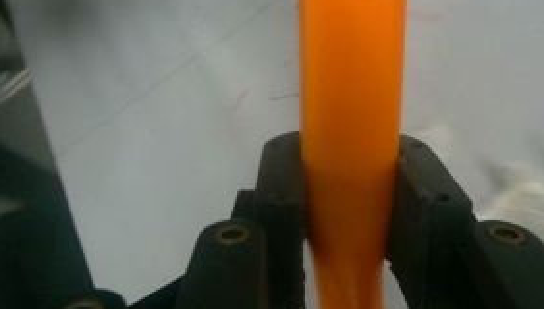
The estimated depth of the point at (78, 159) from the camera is 25.7 centimetres.
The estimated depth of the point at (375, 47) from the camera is 8.1 centimetres.
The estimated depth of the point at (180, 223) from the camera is 22.2 centimetres.
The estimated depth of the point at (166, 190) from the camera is 22.9 centimetres.
